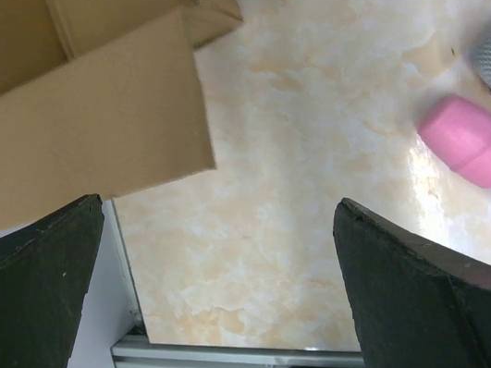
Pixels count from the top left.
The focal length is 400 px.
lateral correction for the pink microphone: right
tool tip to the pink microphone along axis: 9.7 centimeters
